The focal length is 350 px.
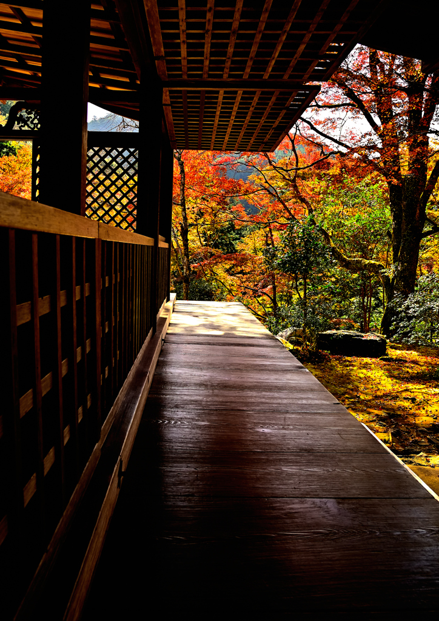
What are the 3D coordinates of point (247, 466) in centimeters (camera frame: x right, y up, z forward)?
(13, -70, 157)

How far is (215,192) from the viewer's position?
34.2ft

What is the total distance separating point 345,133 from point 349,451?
9098mm

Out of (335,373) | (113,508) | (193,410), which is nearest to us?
(113,508)

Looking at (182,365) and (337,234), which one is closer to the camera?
(182,365)

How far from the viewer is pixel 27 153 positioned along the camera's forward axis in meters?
9.01

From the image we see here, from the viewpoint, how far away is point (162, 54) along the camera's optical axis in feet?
8.88

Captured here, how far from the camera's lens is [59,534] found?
895 millimetres

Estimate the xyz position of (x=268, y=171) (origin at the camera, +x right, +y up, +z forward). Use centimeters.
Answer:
(146, 410, 1026)

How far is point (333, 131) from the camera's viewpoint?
9.06 meters

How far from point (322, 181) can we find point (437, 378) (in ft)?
18.2

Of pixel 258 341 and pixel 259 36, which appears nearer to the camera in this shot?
pixel 259 36

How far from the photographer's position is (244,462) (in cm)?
160

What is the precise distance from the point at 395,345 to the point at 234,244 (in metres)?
6.70

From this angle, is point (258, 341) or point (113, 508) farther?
point (258, 341)

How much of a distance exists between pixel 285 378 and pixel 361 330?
686 centimetres

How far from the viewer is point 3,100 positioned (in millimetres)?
4246

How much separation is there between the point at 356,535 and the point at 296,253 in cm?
641

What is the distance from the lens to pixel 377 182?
8.23 meters

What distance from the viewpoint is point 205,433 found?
1.85 meters

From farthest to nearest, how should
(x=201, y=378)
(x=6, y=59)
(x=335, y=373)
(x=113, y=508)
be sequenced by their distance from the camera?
(x=335, y=373)
(x=6, y=59)
(x=201, y=378)
(x=113, y=508)

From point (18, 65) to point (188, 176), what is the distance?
273 inches

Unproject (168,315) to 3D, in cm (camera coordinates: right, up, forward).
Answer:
(-69, -6, 470)
